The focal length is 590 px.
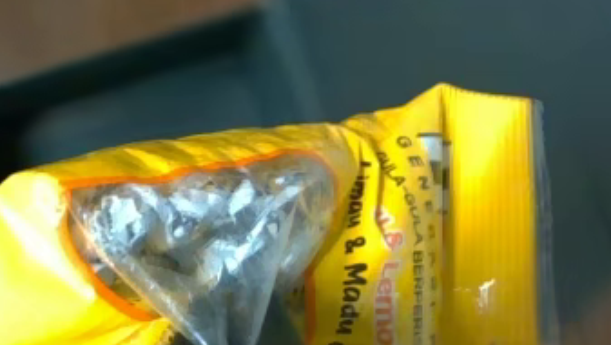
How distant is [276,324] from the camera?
0.084 meters

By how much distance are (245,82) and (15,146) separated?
13.0cm

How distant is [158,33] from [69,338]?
10.31 inches

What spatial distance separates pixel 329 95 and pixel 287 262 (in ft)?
0.601

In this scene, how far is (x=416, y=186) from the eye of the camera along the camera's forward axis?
0.362 feet

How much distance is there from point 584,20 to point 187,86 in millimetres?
245

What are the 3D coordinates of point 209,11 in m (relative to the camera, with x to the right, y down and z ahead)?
(-0.055, -0.091, 0.325)

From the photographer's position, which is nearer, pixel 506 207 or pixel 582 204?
pixel 506 207

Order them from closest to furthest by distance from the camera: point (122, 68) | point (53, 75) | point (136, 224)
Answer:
point (136, 224)
point (53, 75)
point (122, 68)

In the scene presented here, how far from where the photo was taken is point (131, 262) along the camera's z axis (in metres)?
0.079

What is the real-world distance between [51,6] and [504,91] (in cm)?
26.5

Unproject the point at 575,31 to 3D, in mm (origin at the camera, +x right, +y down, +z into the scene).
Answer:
(162, -86, 373)

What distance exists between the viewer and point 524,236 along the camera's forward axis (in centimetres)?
12.0

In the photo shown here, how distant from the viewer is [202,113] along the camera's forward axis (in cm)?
32.0

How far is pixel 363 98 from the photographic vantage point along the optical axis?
0.889 feet

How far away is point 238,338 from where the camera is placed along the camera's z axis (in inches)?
2.97

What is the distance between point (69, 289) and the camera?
0.263 ft

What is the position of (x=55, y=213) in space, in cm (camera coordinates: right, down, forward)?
(-3.6, 0.6, 8.1)

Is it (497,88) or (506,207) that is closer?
(506,207)

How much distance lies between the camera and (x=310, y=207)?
91 mm

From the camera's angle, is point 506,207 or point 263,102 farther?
point 263,102

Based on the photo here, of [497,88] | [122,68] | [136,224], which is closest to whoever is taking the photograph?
[136,224]
